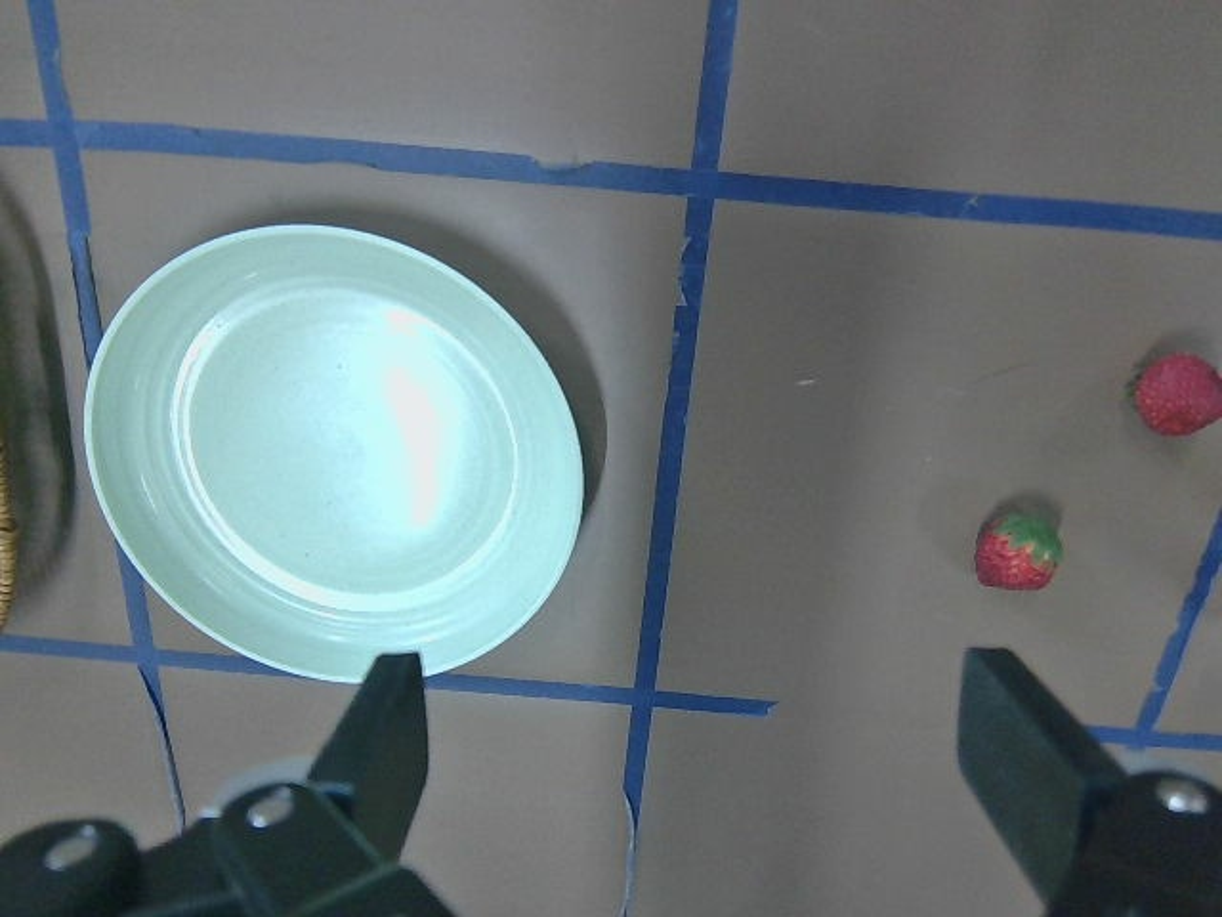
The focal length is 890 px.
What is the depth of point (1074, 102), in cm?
31.4
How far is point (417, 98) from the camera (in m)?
0.320
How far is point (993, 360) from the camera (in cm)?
35.2
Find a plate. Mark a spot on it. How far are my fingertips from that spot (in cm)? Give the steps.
Where the fingertips would meet: pixel (689, 672), depth ~ 15.9 cm
Plate: pixel (333, 449), depth ~ 37.0 cm
Forward = object depth - fingertip depth = 37.0 - 15.9 = 21.1 cm
Right of the fingertips ~ -13.3 cm
Down from the fingertips ~ -4.1 cm
Total distance = sqrt(forward**2 + right**2 + down**2) = sqrt(21.1**2 + (-13.3)**2 + (-4.1)**2) = 25.3 cm
